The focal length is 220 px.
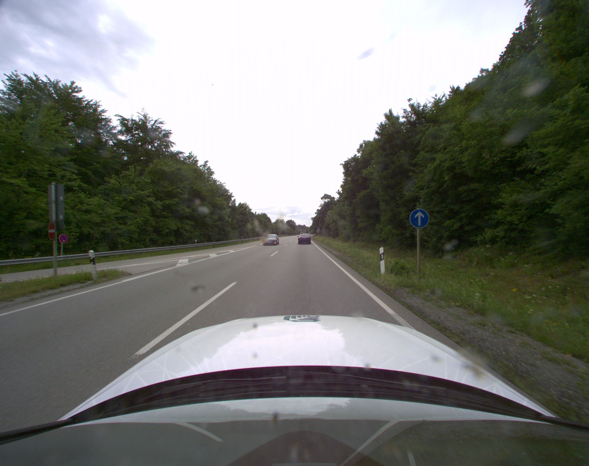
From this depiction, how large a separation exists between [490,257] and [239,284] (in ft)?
28.3

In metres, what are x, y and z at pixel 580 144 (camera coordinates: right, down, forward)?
(6.87, -2.09, 5.38)

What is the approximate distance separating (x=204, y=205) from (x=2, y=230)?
18.0 metres

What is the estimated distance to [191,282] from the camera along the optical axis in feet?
23.0

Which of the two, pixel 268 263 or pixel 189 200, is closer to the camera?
pixel 268 263

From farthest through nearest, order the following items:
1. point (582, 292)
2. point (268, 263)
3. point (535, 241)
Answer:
1. point (268, 263)
2. point (535, 241)
3. point (582, 292)

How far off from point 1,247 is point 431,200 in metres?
26.5

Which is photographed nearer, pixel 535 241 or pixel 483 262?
pixel 535 241

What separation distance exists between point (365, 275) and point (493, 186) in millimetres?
5405

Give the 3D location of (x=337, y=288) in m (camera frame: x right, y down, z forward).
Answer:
(1.05, 1.52, 5.98)

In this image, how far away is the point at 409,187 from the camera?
12.8 meters

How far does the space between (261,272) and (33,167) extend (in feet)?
61.3

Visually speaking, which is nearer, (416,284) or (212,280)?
(416,284)

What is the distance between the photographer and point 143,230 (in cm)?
2324

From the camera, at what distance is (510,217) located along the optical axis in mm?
6919

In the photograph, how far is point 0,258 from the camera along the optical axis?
14478mm

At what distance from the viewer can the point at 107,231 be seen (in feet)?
62.9

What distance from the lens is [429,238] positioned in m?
10.7

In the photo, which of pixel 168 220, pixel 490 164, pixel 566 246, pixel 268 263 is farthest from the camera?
pixel 168 220

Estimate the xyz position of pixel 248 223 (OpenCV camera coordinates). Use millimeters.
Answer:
(-14332, -2214, 63309)

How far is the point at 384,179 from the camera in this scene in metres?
14.2

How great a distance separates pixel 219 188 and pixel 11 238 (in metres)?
27.8

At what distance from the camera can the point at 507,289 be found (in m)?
5.80
